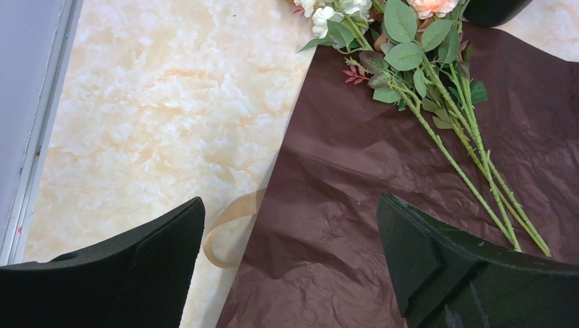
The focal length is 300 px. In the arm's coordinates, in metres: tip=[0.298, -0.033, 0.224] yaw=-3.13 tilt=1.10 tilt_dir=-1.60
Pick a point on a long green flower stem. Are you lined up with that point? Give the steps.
Long green flower stem: at (415, 107)
Spot straight below the gripper: (280, 219)
Offset right in the image: about 0.166 m
Offset up in the image: about 0.137 m
Image right, in the arm's axes = (cos(yaw), sin(yaw)) = (cos(-3.13), sin(-3.13)) = (-1.000, -0.012)
Image up, in the arm's axes = (-sin(yaw), cos(yaw)) = (0.012, -1.000)
Move = offset right * image right + offset up * image up = 0.166 * (-1.000, -0.012) + 0.137 * (0.012, -1.000) = (-0.164, -0.139) m
Target = tip + move = (0.298, -0.033) + (-0.164, -0.139) = (0.134, -0.172) m
Distance to move = sqrt((-0.164)^2 + (-0.139)^2) = 0.215 m
Lined up (within 0.02 m)? 0.215 >= 0.02, so no
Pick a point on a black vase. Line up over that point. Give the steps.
Black vase: at (493, 16)
Spot straight below the gripper: (280, 219)
Offset right in the image: about 0.286 m
Offset up in the image: about 0.273 m
Image right, in the arm's axes = (cos(yaw), sin(yaw)) = (cos(-3.13), sin(-3.13)) = (-1.000, -0.012)
Image up, in the arm's axes = (-sin(yaw), cos(yaw)) = (0.012, -1.000)
Move = offset right * image right + offset up * image up = 0.286 * (-1.000, -0.012) + 0.273 * (0.012, -1.000) = (-0.283, -0.276) m
Target = tip + move = (0.298, -0.033) + (-0.283, -0.276) = (0.015, -0.309) m
Distance to move = sqrt((-0.283)^2 + (-0.276)^2) = 0.395 m
Lined up before moving (within 0.02 m)? 0.395 >= 0.02, so no
